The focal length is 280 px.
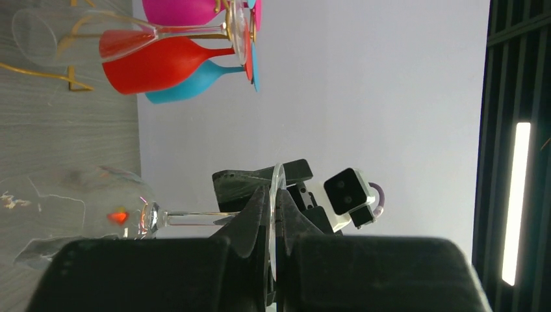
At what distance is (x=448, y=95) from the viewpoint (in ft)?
2.479

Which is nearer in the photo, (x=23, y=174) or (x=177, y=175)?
(x=23, y=174)

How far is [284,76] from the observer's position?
0.747 metres

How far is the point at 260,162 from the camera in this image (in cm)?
77.5

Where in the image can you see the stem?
[188, 215]

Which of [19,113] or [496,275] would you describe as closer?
[19,113]

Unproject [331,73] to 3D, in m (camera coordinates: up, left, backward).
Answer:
(0.223, -0.150, -0.747)

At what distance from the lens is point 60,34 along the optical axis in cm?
28.6

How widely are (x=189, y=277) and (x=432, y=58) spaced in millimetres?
878

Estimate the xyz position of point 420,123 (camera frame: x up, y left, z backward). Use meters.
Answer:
(0.092, -0.396, -0.765)

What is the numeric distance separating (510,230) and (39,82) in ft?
8.900

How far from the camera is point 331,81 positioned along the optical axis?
0.750 m

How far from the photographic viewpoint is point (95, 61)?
0.298 metres

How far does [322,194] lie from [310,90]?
484mm

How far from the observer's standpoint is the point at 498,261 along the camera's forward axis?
86.55 inches

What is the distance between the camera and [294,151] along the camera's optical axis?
0.772 m

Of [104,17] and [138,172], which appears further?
[138,172]

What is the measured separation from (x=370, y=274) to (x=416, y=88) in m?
0.835
